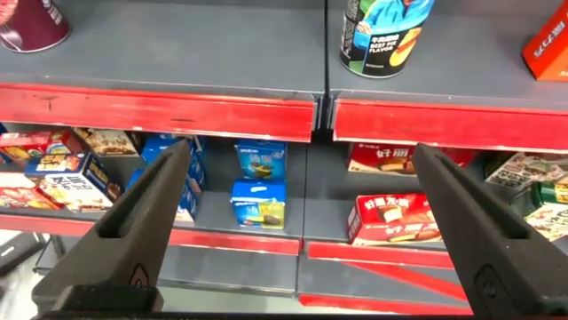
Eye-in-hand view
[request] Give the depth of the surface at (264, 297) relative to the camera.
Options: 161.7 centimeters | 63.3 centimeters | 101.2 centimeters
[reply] 101.2 centimeters
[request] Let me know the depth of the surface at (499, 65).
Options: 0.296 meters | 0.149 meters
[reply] 0.296 meters
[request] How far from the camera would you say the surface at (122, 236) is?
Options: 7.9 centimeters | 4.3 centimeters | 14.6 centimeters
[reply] 7.9 centimeters
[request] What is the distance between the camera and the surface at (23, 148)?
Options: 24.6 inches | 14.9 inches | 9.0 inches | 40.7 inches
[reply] 24.6 inches
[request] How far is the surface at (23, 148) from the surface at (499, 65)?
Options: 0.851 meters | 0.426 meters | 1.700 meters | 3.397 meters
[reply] 0.851 meters
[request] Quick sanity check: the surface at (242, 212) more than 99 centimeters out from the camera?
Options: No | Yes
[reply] No
